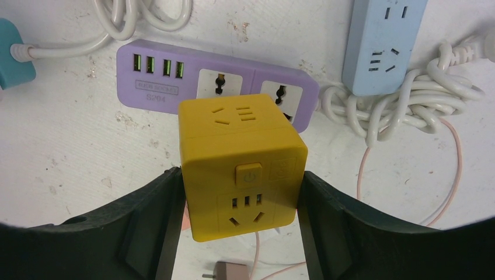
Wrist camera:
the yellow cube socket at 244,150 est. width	57 mm
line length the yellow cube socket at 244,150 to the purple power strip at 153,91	120 mm
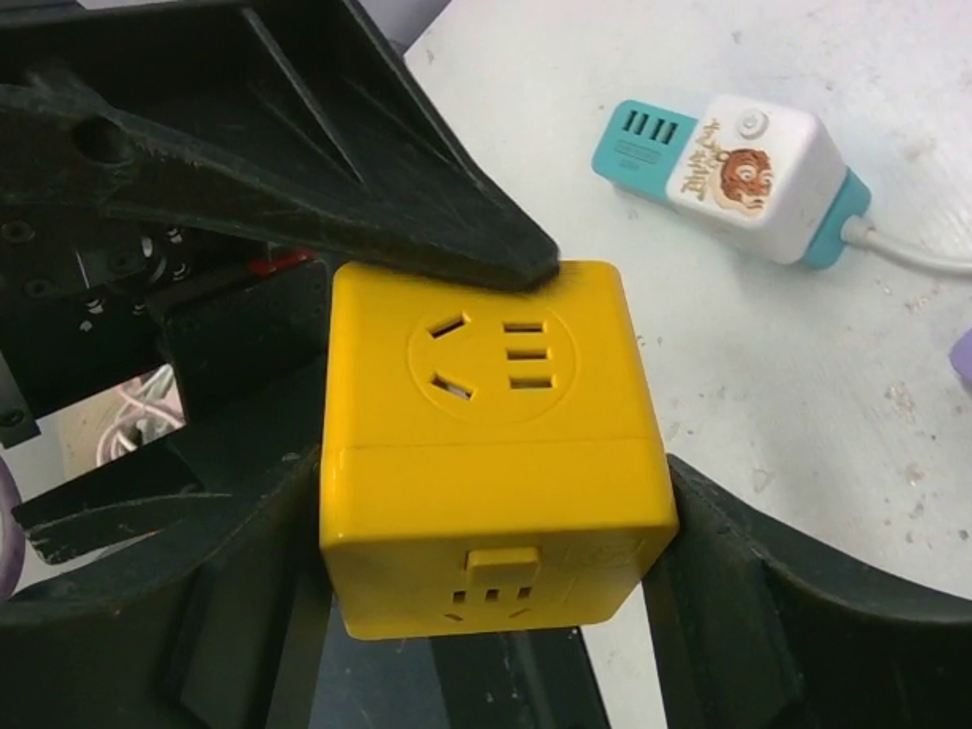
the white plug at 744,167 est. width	59 mm
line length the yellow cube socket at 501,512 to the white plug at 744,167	251 mm
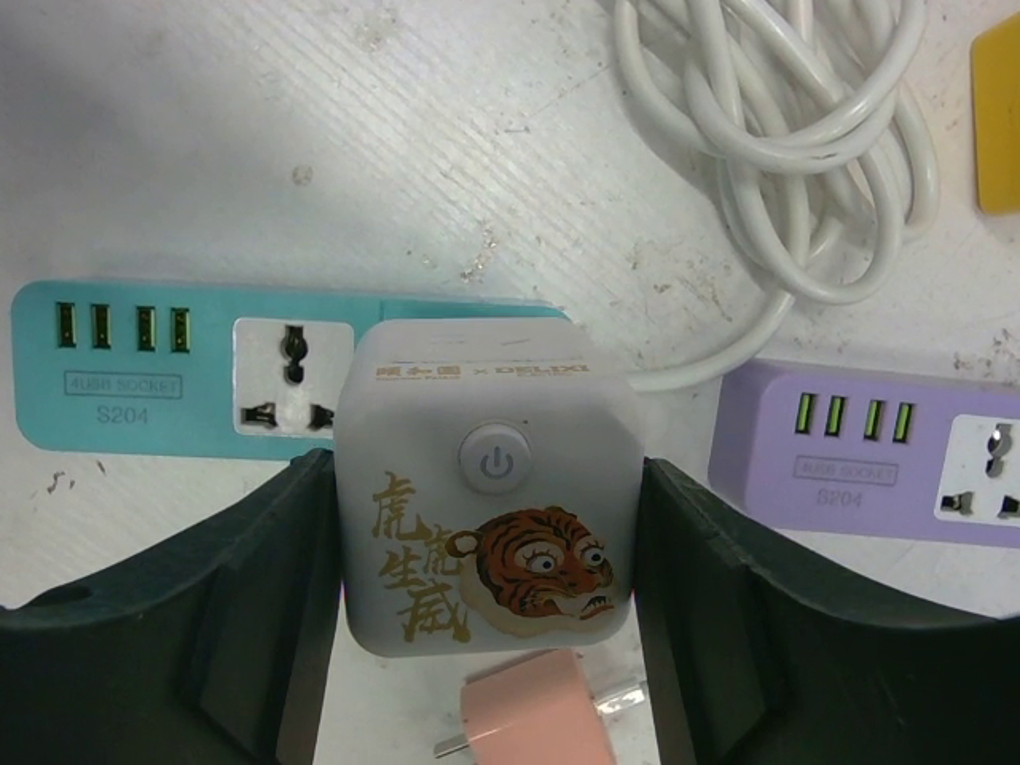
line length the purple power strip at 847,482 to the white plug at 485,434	142 mm
